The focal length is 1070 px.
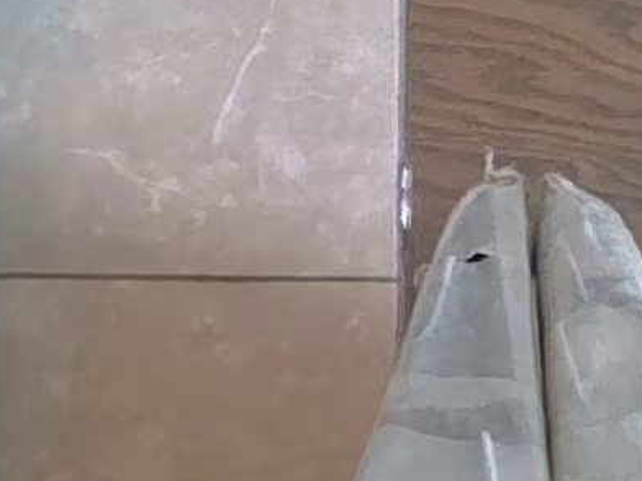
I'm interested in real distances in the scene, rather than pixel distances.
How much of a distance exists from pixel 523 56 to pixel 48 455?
335 millimetres

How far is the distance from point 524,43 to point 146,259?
0.775ft

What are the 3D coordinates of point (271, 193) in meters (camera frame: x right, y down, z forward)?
(-0.026, -0.025, 0.581)

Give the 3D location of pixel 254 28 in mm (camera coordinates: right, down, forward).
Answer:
(-35, -115, 586)

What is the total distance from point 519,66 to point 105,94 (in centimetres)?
22.5

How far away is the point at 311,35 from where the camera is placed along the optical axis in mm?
584

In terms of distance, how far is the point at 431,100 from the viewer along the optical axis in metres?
0.580

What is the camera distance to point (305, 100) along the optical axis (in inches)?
22.93

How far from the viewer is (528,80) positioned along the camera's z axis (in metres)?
0.576

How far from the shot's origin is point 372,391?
566mm

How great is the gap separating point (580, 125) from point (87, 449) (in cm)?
31.8

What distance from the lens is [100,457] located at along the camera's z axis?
0.578 m

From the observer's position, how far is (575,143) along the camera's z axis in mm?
572

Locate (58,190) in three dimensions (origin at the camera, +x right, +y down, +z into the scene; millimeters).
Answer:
(-140, -27, 589)

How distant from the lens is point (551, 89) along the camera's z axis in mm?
574

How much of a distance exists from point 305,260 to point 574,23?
0.196m

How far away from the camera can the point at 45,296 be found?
0.585 metres

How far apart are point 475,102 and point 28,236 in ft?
0.826
